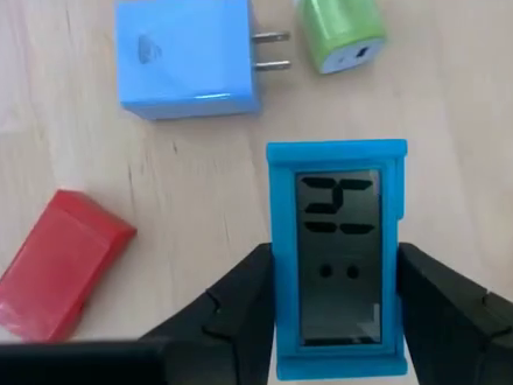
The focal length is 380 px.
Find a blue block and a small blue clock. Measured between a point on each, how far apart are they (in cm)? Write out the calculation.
Blue block: at (184, 49), depth: about 15.3 cm
Small blue clock: at (335, 177), depth: about 9.3 cm
Difference across the image: about 7.8 cm
Depth difference = 15.3 - 9.3 = 6.0 cm
Total distance = sqrt(difference across the image^2 + depth difference^2) = sqrt(7.8^2 + 6.0^2) = 9.8 cm
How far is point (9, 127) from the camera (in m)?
0.181
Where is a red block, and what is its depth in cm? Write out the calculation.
Position in the image: (78, 238)
Opposite edges: (17, 334), (100, 206)
Apparent span = sqrt((100 - 17)^2 + (334 - 206)^2) = 153 px
Physical span: about 6.3 cm
Depth = focal length * physical span / apparent span = 380 * 6.3 / 153 = 15.6 cm
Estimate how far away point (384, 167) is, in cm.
9.2
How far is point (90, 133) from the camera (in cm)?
17.9
